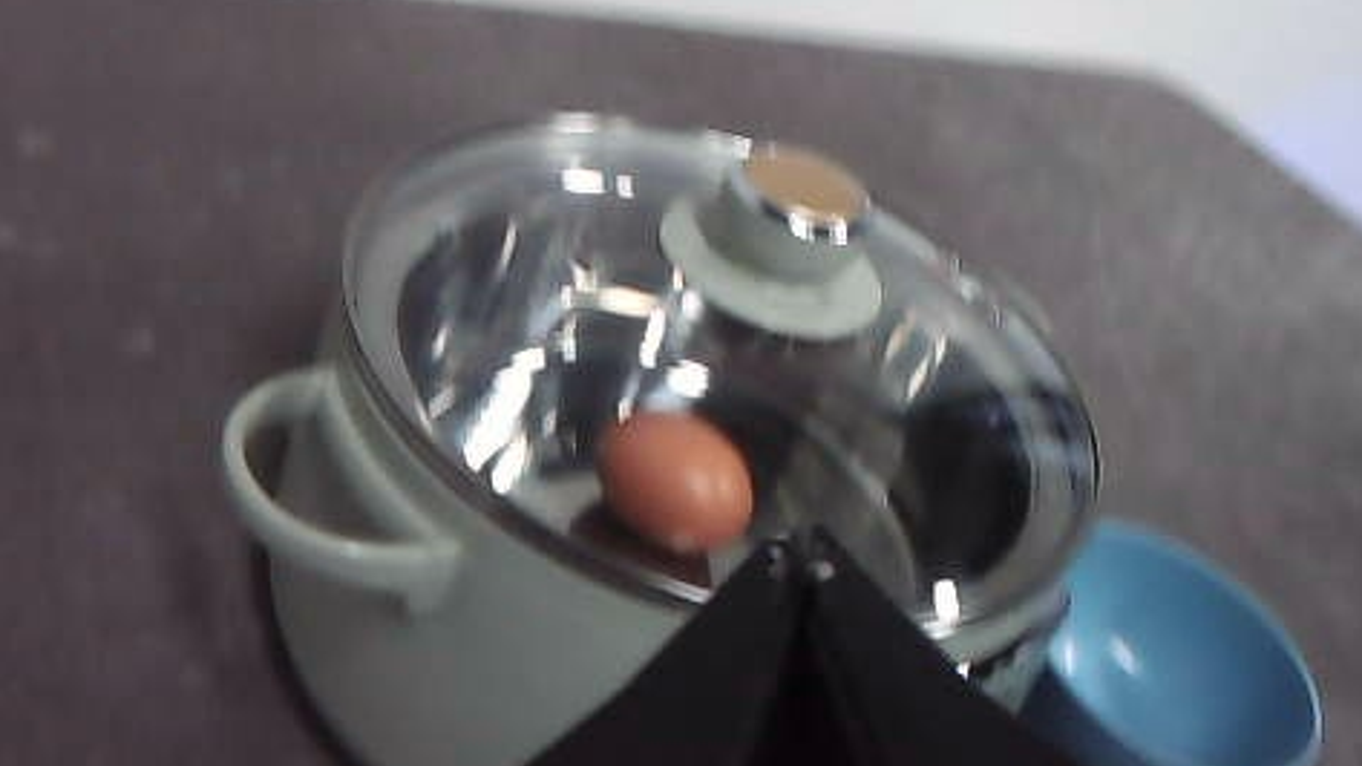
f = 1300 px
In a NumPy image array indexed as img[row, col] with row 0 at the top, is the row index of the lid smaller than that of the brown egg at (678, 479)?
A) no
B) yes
B
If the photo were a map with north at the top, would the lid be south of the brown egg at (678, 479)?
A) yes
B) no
B
